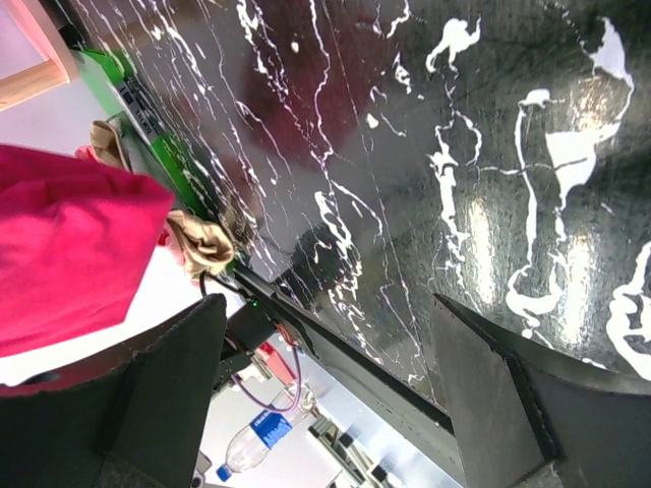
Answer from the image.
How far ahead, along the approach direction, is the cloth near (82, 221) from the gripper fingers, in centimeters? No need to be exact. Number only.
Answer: 13
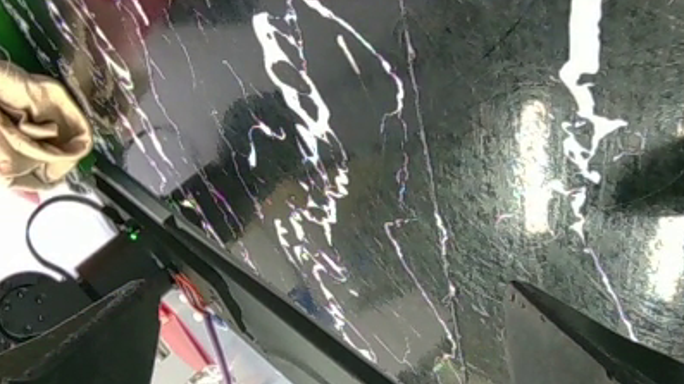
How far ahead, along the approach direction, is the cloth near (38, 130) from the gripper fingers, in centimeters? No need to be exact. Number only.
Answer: 26
